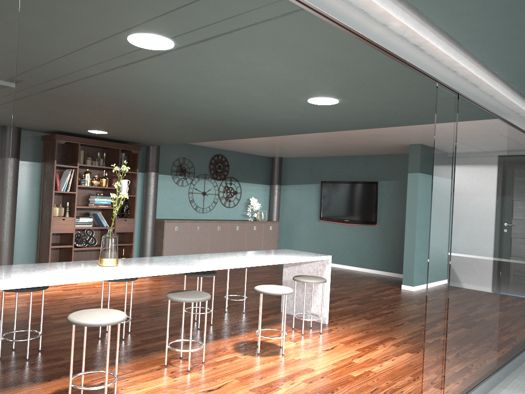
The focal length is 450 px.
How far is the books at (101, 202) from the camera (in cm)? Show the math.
Edges: (89, 202), (111, 203)
Real size ~ 32.8 cm
Size in pixels = sqrt((111 - 89)**2 + (203 - 202)**2) = 22 px
Distance = focal length * real size / size in pixels = 450 * 32.8 / 22 = 670.9 cm
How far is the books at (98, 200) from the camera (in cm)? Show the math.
Edges: (89, 199), (111, 200)
Real size ~ 33.5 cm
Size in pixels = sqrt((111 - 89)**2 + (200 - 199)**2) = 22 px
Distance = focal length * real size / size in pixels = 450 * 33.5 / 22 = 685.2 cm
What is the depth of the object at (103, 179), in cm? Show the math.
Edges: (104, 170), (104, 187)
Real size ~ 26.0 cm
Size in pixels = 187 - 170 = 17 px
Distance = focal length * real size / size in pixels = 450 * 26.0 / 17 = 688.2 cm
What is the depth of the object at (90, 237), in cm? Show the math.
Edges: (91, 229), (91, 246)
Real size ~ 26.5 cm
Size in pixels = 246 - 229 = 17 px
Distance = focal length * real size / size in pixels = 450 * 26.5 / 17 = 701.5 cm
